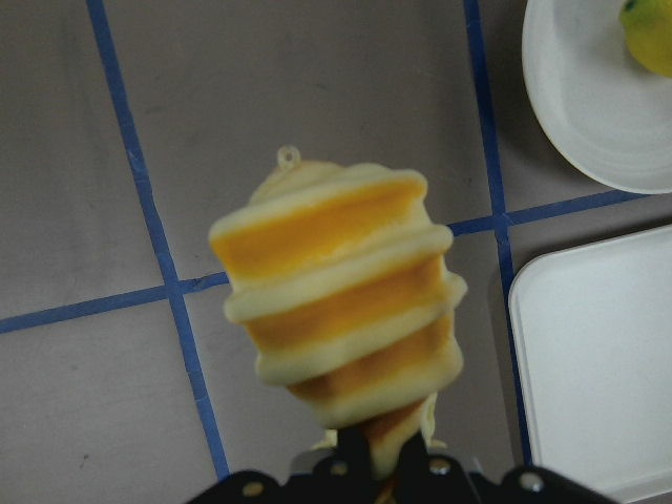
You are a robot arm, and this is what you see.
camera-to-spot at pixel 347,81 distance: 0.32 metres.
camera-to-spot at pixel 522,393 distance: 0.38 metres.
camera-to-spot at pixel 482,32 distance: 0.33 metres.
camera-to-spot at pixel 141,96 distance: 0.31 metres.
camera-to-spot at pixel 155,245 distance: 0.33 metres.
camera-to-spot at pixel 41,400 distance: 0.35 metres.
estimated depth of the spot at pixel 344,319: 0.11 metres.
